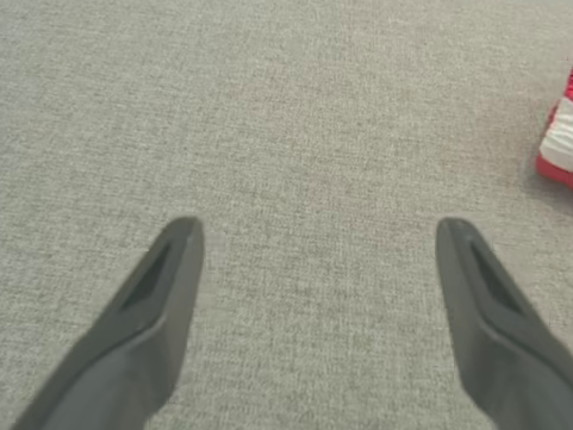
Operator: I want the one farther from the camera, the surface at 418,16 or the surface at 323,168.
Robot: The surface at 418,16.
